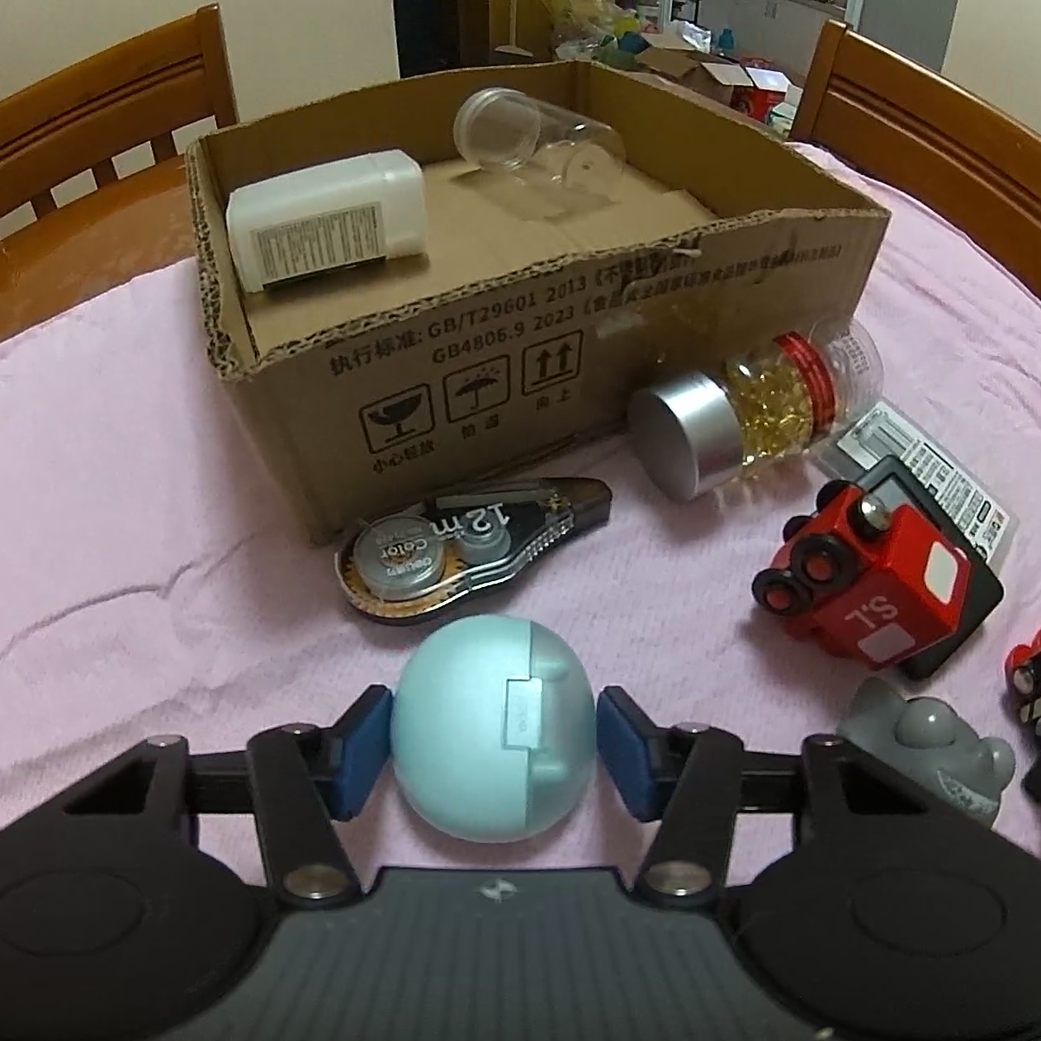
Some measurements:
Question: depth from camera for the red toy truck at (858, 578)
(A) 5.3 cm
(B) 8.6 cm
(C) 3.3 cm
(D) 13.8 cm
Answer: D

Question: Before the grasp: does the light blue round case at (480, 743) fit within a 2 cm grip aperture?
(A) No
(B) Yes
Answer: A

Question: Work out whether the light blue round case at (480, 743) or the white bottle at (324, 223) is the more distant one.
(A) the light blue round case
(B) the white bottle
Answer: B

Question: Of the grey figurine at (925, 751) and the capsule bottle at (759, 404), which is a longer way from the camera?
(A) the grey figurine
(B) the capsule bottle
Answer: B

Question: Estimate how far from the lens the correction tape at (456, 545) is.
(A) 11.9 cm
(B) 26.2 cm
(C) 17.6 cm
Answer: C

